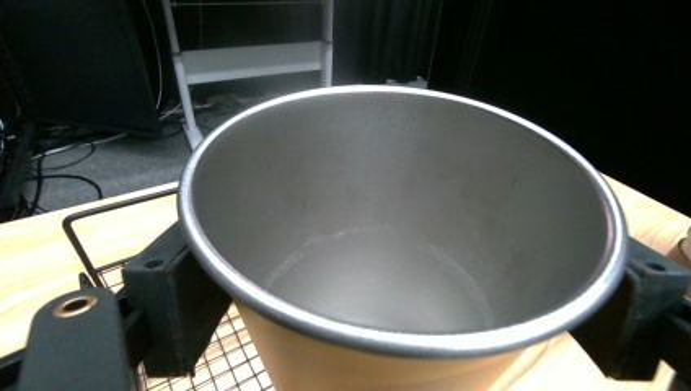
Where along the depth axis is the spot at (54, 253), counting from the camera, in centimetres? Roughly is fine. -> 32 cm
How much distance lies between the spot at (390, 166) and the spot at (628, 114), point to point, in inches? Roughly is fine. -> 53 in
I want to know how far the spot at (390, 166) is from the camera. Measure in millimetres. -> 102 mm
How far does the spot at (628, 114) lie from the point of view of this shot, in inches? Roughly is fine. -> 43 in
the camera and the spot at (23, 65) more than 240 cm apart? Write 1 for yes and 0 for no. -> 0
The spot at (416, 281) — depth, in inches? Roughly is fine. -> 5 in
